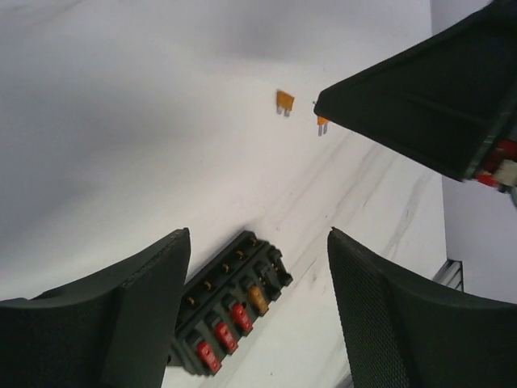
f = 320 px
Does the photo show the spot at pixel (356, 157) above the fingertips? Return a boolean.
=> True.
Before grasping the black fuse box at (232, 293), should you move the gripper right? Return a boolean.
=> false
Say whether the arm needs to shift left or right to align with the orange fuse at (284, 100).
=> Right, as far as I can tell.
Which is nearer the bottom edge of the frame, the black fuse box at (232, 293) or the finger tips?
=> The black fuse box at (232, 293) is closer to the bottom edge than the finger tips.
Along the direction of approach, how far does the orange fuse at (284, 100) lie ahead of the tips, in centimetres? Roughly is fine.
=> 16 cm ahead.
